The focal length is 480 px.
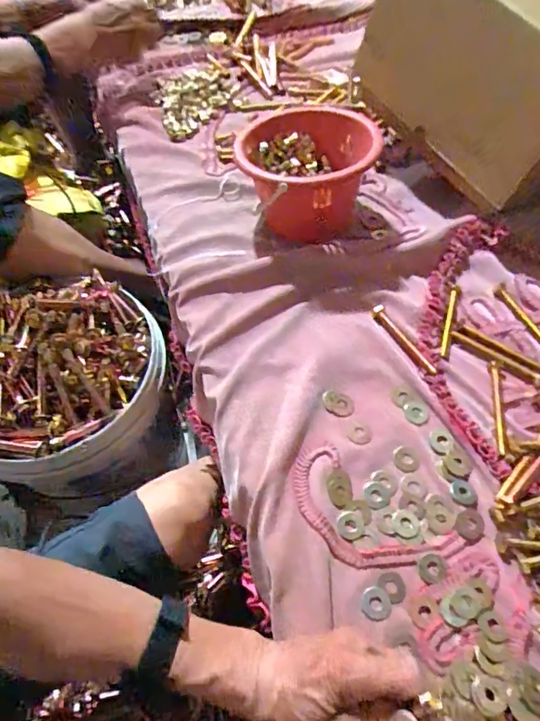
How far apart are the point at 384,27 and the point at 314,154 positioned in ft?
0.808

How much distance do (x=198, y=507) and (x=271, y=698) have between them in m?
0.206

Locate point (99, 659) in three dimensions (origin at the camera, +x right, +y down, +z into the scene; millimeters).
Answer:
(-118, 207, 337)

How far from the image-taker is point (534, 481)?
0.466 meters

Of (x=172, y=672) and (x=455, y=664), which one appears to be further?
(x=455, y=664)

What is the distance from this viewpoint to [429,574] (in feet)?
1.413

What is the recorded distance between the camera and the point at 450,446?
49.0 cm

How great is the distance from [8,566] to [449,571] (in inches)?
14.03

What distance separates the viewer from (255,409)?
0.516m

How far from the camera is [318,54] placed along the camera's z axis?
917 mm

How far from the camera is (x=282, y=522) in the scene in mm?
452

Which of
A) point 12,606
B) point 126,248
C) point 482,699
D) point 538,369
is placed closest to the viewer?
point 12,606

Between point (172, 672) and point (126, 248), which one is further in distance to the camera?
point (126, 248)

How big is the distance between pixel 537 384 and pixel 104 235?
835 millimetres

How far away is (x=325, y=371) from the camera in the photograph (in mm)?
537

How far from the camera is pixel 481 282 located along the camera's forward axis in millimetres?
604

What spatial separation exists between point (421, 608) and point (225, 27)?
103.5 centimetres

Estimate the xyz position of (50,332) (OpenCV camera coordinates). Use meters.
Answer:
(-0.287, -0.036, 0.635)

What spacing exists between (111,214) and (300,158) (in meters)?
0.480

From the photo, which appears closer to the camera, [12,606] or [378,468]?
[12,606]

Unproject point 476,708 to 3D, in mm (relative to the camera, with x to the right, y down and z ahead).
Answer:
(159, 269, 374)

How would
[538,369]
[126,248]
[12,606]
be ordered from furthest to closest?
[126,248], [538,369], [12,606]

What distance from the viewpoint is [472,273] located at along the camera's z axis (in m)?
0.614
